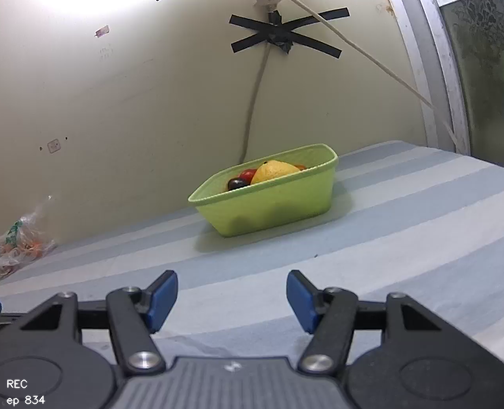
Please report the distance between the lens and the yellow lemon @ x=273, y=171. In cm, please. approx. 29.9 centimeters
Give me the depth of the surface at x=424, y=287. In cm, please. approx. 14.8 centimeters
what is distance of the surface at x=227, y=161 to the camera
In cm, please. approx. 52.4 centimeters
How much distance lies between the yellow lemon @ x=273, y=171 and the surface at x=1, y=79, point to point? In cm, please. approx. 66.2 centimeters
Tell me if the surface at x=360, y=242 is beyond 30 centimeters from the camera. no
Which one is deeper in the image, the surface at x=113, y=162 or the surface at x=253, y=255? the surface at x=113, y=162
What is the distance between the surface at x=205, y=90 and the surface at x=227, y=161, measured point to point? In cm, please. approx. 13.4 centimeters
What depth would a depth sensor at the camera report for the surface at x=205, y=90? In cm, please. approx. 48.2 centimeters
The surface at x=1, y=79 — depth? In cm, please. approx. 43.6 centimeters
